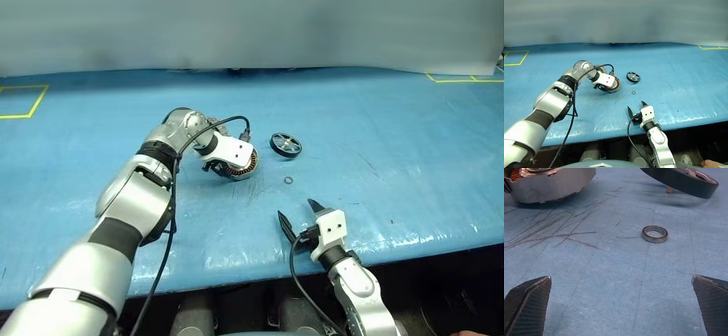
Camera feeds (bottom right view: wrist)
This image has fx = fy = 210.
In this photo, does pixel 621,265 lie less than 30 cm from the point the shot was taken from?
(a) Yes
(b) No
a
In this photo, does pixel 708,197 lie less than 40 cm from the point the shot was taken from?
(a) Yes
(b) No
a
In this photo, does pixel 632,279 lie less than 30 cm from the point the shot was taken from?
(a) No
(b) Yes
b
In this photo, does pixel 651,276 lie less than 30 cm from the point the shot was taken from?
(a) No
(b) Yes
b
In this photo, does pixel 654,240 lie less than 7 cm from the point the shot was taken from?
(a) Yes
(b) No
b
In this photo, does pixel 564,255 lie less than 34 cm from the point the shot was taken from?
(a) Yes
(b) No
a
